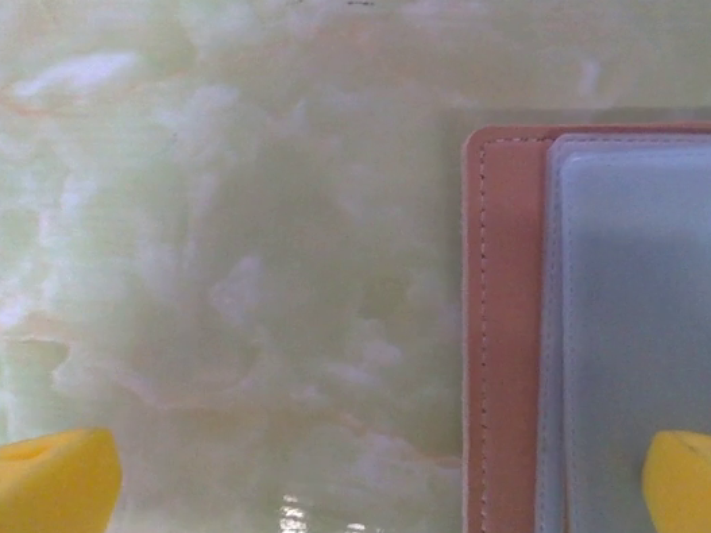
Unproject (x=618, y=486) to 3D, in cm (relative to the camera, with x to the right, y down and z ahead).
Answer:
(4.9, 4.1, 9.7)

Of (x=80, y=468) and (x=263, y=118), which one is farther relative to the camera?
(x=263, y=118)

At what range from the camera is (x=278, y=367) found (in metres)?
0.11

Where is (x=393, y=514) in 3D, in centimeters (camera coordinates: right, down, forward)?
(0.8, 5.1, 10.8)

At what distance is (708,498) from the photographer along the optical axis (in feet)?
0.24

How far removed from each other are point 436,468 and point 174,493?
5.7 cm

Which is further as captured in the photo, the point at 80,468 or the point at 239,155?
the point at 239,155

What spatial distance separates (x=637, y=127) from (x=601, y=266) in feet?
0.10

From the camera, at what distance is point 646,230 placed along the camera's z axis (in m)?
0.09

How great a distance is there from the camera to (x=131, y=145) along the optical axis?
0.12m

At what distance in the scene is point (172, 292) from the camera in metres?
0.12

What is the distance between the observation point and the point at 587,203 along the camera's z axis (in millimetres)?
95

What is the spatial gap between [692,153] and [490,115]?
38 mm

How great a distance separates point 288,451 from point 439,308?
0.143 feet

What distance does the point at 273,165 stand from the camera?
11.4 cm

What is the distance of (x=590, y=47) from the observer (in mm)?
104

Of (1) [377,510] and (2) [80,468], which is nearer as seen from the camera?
(2) [80,468]

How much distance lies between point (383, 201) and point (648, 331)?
0.06 meters

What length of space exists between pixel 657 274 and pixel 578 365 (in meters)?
0.02

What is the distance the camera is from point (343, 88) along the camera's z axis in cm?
11.2

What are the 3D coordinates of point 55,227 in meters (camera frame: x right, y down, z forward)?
(-0.068, -0.009, 0.121)
